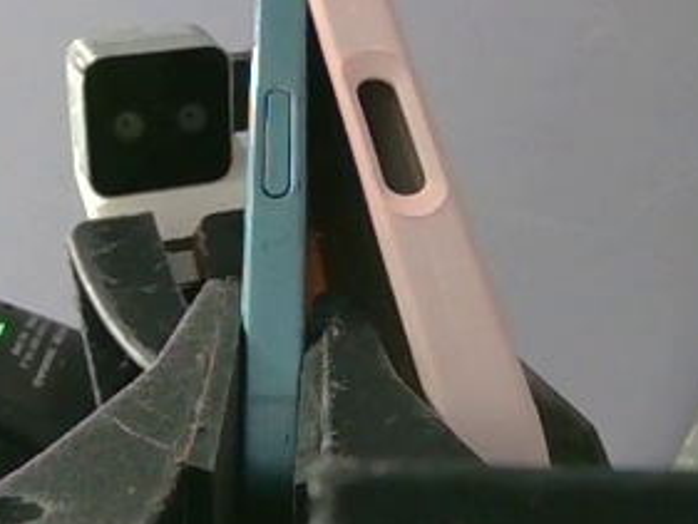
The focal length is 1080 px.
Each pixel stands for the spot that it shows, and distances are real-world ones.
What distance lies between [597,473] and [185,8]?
700 mm

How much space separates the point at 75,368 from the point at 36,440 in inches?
0.95

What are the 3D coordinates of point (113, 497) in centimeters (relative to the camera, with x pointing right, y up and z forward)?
(-1.7, -1.7, 7.9)

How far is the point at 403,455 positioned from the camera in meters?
0.088

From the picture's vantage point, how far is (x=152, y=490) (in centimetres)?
7.9

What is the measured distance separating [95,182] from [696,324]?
22.23 inches

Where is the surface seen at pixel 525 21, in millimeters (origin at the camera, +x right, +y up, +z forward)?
(117, 161, 709)

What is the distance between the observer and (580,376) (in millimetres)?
766

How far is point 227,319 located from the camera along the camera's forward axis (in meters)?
0.126

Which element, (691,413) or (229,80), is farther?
(691,413)

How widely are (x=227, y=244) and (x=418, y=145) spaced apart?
161mm

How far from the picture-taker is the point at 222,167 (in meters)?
0.308

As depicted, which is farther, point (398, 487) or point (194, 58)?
point (194, 58)

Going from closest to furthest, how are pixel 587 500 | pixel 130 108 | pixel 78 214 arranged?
pixel 587 500 → pixel 130 108 → pixel 78 214

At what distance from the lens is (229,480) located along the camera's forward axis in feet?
0.270

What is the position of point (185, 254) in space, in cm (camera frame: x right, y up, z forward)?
(-4.2, 0.2, 27.7)

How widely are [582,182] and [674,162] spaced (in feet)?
0.212

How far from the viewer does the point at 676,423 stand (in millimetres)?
778

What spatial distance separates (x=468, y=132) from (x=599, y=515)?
70.0 cm

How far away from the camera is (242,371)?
0.113m

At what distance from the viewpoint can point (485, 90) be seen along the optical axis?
0.718 meters

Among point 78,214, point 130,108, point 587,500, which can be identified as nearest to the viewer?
point 587,500
